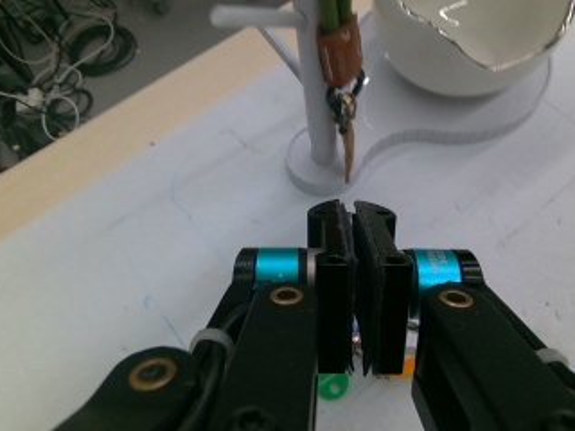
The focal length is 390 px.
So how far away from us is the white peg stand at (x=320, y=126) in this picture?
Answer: Roughly 24.9 centimeters from the viewpoint.
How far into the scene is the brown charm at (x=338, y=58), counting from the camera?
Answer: 18.6 centimeters.
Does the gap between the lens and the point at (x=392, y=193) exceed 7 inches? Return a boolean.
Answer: true
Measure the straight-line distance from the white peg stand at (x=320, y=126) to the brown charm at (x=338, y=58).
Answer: Close to 6.6 centimeters.
